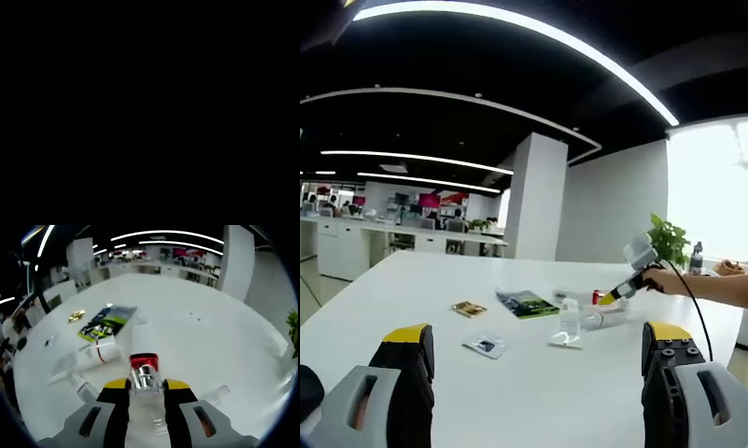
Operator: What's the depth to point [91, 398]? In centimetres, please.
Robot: 10.2 centimeters
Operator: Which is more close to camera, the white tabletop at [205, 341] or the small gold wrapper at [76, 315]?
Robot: The white tabletop
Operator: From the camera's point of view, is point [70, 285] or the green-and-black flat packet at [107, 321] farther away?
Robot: Point [70, 285]
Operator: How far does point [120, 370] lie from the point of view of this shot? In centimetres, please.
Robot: 16.6 centimeters
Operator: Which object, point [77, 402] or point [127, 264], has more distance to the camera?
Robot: Point [127, 264]
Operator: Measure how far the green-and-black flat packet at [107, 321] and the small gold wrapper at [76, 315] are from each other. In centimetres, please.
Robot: 16.1 centimeters
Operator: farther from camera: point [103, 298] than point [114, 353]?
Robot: Yes
